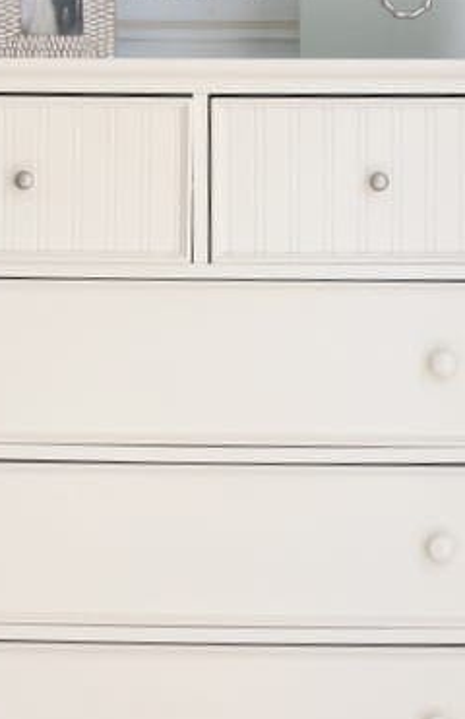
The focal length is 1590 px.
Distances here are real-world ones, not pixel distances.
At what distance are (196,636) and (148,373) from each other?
365 mm

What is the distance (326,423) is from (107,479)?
0.31 m

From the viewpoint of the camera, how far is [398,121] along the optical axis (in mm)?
2129

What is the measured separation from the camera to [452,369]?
2152 mm

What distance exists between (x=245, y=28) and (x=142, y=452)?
798 millimetres

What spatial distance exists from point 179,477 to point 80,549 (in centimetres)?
17

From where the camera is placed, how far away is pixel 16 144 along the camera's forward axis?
2.10m

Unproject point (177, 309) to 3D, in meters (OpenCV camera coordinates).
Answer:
(-0.07, -0.07, 2.14)

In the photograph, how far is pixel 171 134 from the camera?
6.93 feet

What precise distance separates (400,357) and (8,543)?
0.59 meters

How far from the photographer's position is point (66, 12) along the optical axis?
229 centimetres

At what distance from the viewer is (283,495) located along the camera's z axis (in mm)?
2172

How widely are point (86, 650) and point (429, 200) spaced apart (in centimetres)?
77

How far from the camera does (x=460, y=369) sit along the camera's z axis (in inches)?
85.8

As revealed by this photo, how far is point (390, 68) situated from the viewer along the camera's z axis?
6.92ft

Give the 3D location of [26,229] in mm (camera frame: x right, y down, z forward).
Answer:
(-278, -175, 2121)

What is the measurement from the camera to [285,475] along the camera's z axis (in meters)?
2.17

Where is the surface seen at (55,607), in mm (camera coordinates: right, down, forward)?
(-243, 338, 2178)
